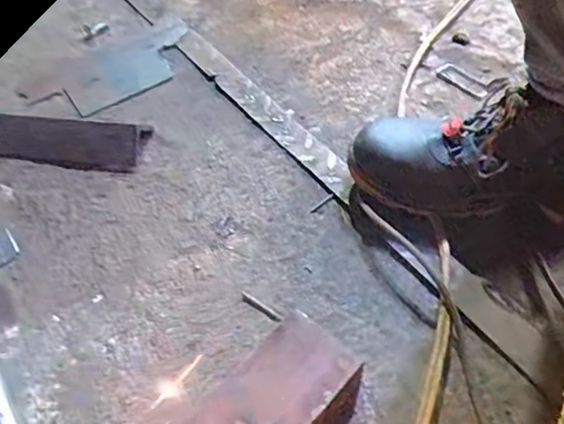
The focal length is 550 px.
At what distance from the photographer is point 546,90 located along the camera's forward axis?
47.5 cm

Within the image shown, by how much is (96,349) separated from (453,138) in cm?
40.2

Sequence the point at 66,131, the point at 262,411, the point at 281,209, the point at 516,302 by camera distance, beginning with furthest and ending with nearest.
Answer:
1. the point at 66,131
2. the point at 281,209
3. the point at 516,302
4. the point at 262,411

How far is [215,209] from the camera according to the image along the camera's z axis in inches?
24.35

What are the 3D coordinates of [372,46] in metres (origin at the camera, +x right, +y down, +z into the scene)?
(0.128, -0.235, 0.776)

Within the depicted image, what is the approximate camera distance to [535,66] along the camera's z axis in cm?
47.0

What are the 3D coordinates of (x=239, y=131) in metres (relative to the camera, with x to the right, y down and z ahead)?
(-0.055, -0.102, 0.694)

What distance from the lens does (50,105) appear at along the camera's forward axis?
750 millimetres

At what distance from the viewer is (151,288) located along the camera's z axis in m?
0.556

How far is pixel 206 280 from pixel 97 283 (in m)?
0.114

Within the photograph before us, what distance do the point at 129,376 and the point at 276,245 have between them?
0.193 meters

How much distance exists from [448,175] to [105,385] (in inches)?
14.99

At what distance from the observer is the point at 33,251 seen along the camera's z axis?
0.600 metres

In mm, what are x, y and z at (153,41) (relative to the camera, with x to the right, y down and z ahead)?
(-194, -256, 822)

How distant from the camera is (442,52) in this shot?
75.6cm

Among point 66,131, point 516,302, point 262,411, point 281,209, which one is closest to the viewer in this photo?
point 262,411

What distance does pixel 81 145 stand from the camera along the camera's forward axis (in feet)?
2.179

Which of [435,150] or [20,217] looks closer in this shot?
[435,150]

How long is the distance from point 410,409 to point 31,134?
54.2cm

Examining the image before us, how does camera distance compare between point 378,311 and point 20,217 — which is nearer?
point 378,311

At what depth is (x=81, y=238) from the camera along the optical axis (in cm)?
60.5

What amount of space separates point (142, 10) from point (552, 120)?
0.643 m
